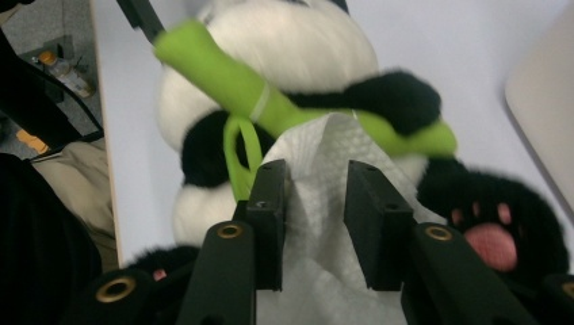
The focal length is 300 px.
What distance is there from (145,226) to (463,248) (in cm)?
21.5

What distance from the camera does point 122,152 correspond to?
0.809ft

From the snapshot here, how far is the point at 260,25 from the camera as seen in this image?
0.452ft

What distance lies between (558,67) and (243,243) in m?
0.224

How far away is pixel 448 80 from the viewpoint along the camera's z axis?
24.7 centimetres

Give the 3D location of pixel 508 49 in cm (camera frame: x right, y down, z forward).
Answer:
(19.3, -9.9, 25.4)

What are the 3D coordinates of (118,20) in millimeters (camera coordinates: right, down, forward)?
(-178, -150, 308)

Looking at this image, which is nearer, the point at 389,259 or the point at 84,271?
the point at 389,259

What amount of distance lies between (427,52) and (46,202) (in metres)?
0.407

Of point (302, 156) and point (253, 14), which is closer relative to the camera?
point (302, 156)

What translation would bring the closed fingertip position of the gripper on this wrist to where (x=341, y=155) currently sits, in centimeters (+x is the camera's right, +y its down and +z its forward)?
(1.0, -0.9, -1.1)

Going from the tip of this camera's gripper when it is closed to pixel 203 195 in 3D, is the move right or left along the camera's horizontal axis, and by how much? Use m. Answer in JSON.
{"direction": "left", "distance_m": 0.046}

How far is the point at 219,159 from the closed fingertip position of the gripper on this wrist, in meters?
0.043

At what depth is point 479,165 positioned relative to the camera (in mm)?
217

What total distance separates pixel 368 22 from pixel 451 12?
0.078 m

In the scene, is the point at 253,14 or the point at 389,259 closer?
the point at 389,259

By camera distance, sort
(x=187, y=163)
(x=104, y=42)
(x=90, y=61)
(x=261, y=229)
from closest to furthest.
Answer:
1. (x=261, y=229)
2. (x=187, y=163)
3. (x=104, y=42)
4. (x=90, y=61)

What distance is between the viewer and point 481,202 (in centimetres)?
9.1

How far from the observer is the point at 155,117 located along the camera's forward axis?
257 mm

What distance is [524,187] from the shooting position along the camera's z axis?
9.1cm

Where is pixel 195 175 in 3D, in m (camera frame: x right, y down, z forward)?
(-0.042, 0.006, 0.135)

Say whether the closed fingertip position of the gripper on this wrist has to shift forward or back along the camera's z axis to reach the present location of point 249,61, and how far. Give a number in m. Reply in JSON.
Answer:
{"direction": "forward", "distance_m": 0.025}

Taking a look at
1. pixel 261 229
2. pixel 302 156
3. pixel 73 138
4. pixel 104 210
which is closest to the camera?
pixel 261 229

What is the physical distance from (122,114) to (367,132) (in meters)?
0.238

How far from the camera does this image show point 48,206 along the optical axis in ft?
1.008

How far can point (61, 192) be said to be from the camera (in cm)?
32.8

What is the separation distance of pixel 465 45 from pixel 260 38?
216 mm
